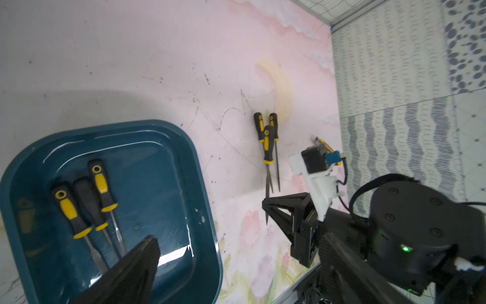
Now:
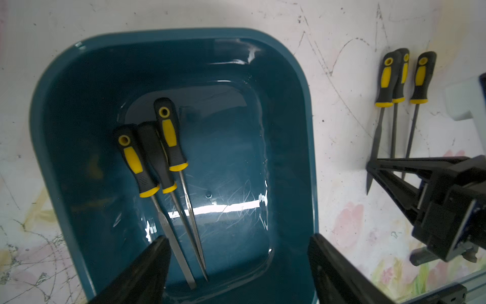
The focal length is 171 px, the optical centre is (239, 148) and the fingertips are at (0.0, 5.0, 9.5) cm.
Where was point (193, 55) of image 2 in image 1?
[119, 132]
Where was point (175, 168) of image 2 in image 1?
[106, 209]
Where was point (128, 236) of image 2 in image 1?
[62, 276]
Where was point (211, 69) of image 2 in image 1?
[133, 136]
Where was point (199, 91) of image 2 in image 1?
[124, 149]
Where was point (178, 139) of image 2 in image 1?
[109, 186]
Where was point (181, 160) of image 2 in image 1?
[111, 202]
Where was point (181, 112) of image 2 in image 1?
[110, 166]
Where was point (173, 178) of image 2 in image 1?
[105, 217]
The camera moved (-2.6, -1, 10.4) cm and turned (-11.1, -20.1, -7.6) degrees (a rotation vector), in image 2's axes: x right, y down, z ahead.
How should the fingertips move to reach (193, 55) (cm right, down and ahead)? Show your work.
Same point in image 1: (119, 132)
Lens distortion: small, but non-square pixels can throw off triangulation
Depth: about 12.1 cm
Right of the camera: about -3.3 cm
Down from the camera: about -6.1 cm
From the fingertips = (right, down, depth) - fingertips = (-3.3, -6.1, 12.1) - (0.0, 5.0, 9.5) = (-3.3, -11.1, 2.6) cm
Between the fingers? no
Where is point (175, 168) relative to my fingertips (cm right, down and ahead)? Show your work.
Same point in image 1: (106, 209)
Lens distortion: small, but non-square pixels can throw off triangulation
Depth: about 15.6 cm
Right of the camera = (x - centre x) * depth / focal length = (175 - 239) * 15.6 / 171 = -5.8 cm
Down from the camera = (y - centre y) * depth / focal length = (168 - 148) * 15.6 / 171 = 1.8 cm
From the fingertips = (right, down, depth) - fingertips = (-5.8, 1.8, 15.6) - (0.0, 5.0, 9.5) = (-5.8, -3.2, 6.1) cm
Between the fingers? no
